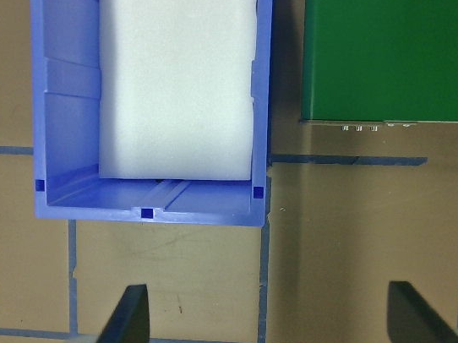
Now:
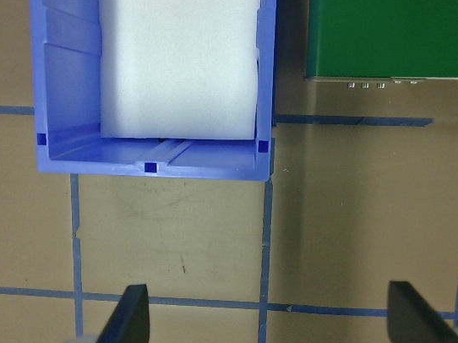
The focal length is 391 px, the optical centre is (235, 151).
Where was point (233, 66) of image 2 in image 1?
[230, 108]
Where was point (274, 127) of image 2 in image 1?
[270, 166]
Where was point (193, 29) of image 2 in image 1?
[191, 74]
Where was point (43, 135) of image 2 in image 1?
[42, 181]
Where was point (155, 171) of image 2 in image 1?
[151, 216]
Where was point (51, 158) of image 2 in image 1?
[49, 203]
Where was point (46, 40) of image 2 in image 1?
[46, 90]
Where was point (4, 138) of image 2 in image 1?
[3, 177]
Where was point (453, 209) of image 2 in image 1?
[450, 248]
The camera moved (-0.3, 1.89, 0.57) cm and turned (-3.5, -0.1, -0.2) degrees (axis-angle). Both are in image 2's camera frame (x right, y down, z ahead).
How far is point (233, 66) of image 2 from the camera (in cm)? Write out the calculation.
In image 1: (230, 108)
Lens distortion: small
With the camera's turn undone = (230, 108) rotated by (3.5, 0.1, 0.2) degrees = (231, 84)
Shift in y = 84 - 66 = 18 px
Pixels from centre = 84 - 151 = -67 px
Depth = (focal length × move down - pixels from centre × move ahead) / shift = (391 × 1.89 - (-67) × 0.57) / 18 = (738.99 - (-38.19)) / 18 = 777.18 / 18 = 43.2 cm
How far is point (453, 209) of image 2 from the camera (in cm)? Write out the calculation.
In image 1: (450, 248)
Lens distortion: small
With the camera's turn undone = (450, 248) rotated by (3.5, 0.1, 0.2) degrees = (448, 224)
Shift in y = 224 - 209 = 15 px
Pixels from centre = 224 - 151 = 73 px
Depth = (focal length × move down - pixels from centre × move ahead) / shift = (391 × 1.89 - 73 × 0.57) / 15 = (738.99 - 41.61) / 15 = 697.38 / 15 = 46.5 cm
